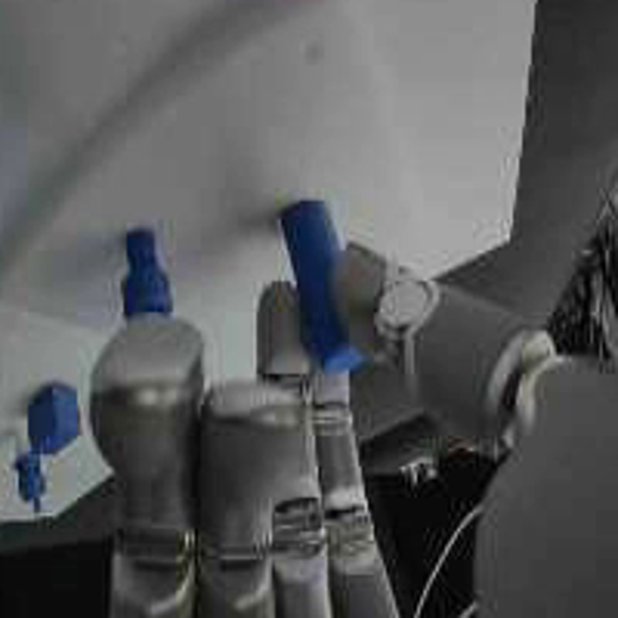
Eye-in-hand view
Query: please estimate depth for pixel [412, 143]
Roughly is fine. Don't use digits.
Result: fourteen centimetres
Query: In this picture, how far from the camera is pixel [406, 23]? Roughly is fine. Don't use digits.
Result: ten centimetres
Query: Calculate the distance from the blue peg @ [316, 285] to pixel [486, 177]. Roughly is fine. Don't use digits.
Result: nine centimetres
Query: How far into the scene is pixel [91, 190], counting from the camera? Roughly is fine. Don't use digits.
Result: ten centimetres
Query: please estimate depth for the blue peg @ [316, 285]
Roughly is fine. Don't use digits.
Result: thirteen centimetres
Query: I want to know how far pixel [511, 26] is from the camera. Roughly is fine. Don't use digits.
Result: ten centimetres
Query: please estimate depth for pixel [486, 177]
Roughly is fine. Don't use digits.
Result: seventeen centimetres
